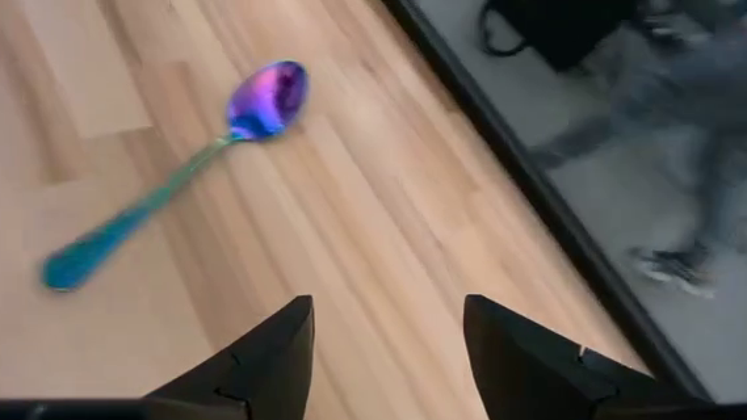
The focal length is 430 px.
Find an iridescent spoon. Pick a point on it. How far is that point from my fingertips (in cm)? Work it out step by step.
Where the fingertips would meet: at (396, 310), depth ≈ 10.9 cm
Iridescent spoon: at (170, 183), depth ≈ 25.5 cm
Forward = object depth − fingertip depth = 25.5 − 10.9 = 14.6 cm
Right of the fingertips ≈ -12.1 cm
Down from the fingertips ≈ -5.1 cm
Distance = √(forward² + right² + down²) = √(14.6² + (-12.1)² + (-5.1)²) = 19.6 cm
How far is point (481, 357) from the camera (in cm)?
9.6
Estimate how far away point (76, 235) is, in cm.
22.2
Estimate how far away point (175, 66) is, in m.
0.29
